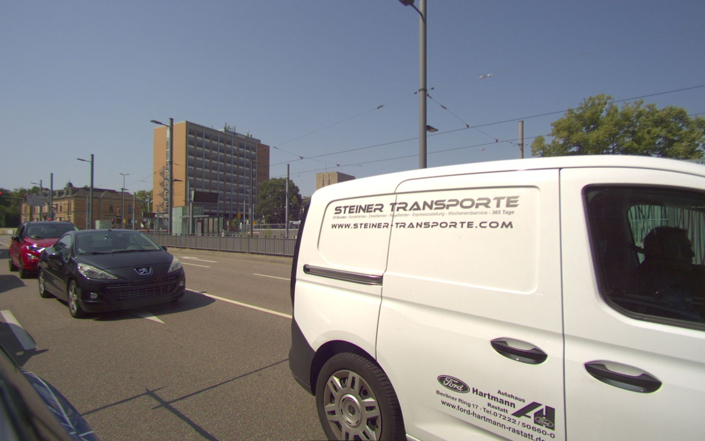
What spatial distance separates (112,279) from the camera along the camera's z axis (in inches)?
228

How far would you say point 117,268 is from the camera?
5.92 m

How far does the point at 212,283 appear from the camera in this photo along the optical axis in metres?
9.58

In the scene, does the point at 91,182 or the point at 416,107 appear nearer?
the point at 416,107

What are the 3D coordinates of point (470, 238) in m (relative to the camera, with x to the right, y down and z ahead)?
(0.58, 0.09, 1.73)

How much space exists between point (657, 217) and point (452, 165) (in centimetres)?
90

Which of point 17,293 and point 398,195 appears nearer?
point 398,195

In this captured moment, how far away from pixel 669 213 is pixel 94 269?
22.8 ft

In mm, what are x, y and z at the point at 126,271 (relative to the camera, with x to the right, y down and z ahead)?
(-3490, 802, 5783)

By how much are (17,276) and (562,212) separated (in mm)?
13902

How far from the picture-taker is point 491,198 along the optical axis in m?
1.81

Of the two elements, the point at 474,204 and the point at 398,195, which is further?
the point at 398,195

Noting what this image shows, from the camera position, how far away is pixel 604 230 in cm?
147

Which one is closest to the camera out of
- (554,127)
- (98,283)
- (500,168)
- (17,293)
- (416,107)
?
(554,127)

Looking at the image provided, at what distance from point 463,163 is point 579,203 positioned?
593 mm

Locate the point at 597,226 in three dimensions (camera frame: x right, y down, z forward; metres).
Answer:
(1.03, 0.03, 1.50)

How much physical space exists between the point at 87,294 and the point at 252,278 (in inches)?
212

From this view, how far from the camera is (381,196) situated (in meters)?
2.30

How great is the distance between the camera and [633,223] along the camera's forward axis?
1.44 m

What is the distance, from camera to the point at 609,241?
1440mm

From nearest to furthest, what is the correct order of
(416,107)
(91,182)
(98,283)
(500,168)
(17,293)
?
(500,168) < (416,107) < (98,283) < (17,293) < (91,182)

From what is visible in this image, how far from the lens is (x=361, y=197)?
7.96 feet

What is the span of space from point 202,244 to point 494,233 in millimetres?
22021
